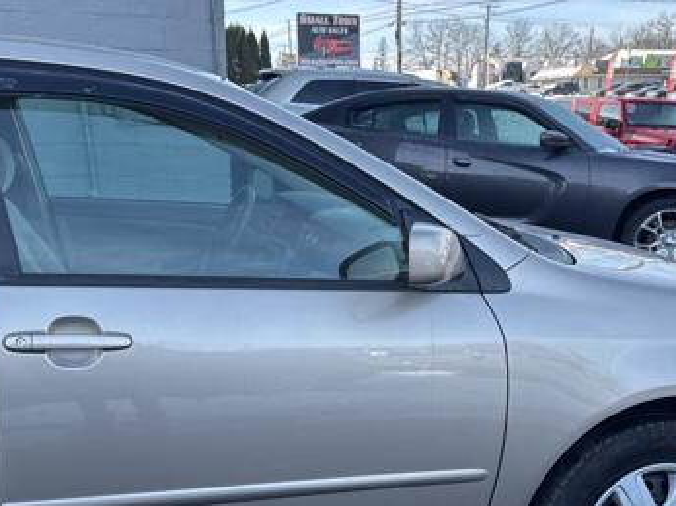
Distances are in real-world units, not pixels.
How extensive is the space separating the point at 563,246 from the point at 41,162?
171cm

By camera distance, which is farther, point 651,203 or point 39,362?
point 651,203

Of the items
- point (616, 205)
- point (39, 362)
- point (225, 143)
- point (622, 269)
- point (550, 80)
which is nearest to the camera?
point (39, 362)

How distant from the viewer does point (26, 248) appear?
196 centimetres

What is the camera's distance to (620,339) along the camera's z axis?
7.46 feet

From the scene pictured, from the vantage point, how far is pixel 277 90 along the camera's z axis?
1097 cm

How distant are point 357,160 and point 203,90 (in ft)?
1.39

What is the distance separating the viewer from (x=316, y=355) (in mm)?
2016

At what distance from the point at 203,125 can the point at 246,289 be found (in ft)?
1.42

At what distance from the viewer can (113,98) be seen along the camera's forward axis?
2.11 metres

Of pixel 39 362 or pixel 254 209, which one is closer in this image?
pixel 39 362

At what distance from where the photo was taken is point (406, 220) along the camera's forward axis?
2.18 metres

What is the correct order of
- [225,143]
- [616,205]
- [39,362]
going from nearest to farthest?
[39,362]
[225,143]
[616,205]

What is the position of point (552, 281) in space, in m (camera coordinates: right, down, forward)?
(0.58, 0.08, 2.30)

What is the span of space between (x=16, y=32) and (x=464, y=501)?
662 centimetres

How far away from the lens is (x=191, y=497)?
197 centimetres

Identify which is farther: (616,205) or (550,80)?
(550,80)

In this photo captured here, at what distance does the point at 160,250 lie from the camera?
7.01 ft

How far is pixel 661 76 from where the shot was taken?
199ft

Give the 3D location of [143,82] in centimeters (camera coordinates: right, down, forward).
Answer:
(-47, -41, 212)

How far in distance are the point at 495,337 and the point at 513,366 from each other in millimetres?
89

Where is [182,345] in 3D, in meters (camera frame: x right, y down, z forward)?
(-0.35, 0.21, 1.92)

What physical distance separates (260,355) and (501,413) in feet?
2.15
